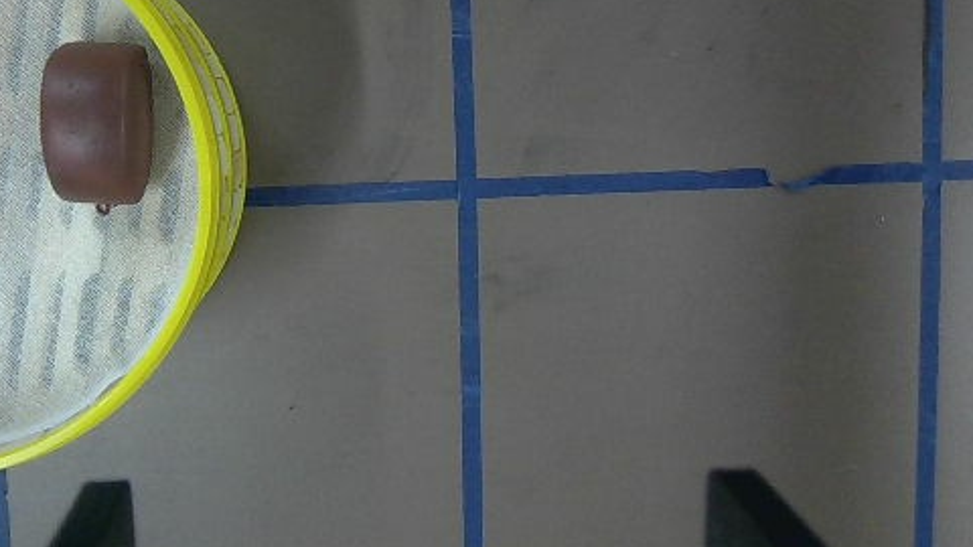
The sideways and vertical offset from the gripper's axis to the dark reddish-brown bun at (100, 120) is 10.2 centimetres left and 5.1 centimetres up.
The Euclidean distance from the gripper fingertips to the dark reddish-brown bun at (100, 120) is 22.4 centimetres.
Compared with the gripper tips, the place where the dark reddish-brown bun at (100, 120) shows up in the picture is higher.
